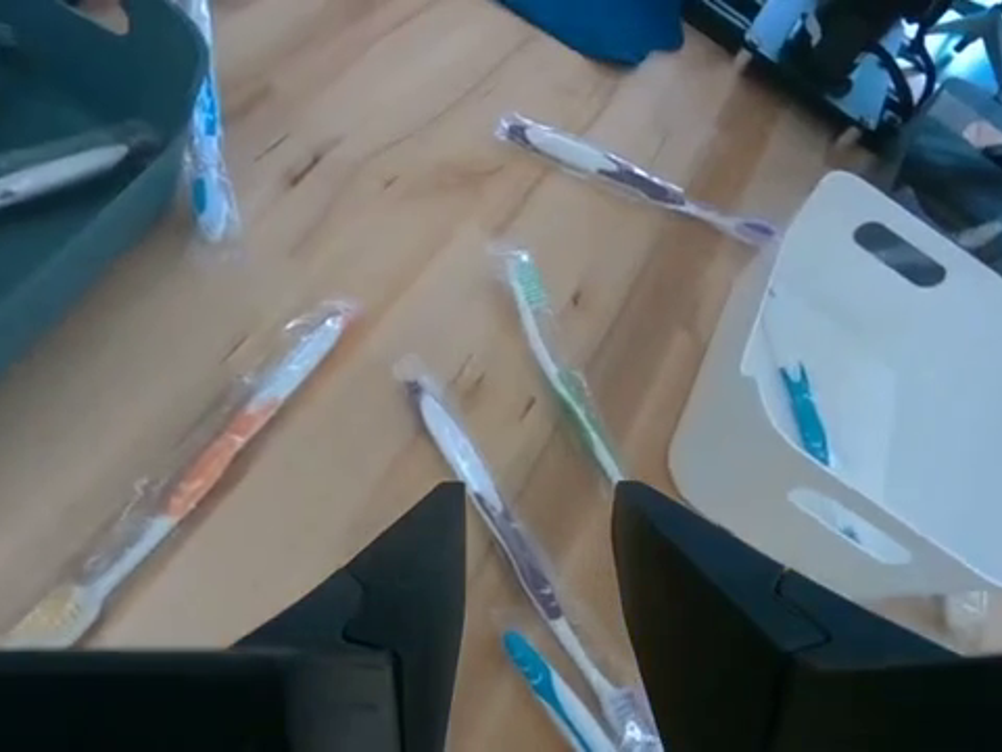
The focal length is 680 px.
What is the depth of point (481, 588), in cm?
27.7
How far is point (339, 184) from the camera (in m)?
0.349
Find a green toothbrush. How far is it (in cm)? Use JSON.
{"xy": [564, 379], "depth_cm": 33.6}
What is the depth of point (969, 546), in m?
0.299
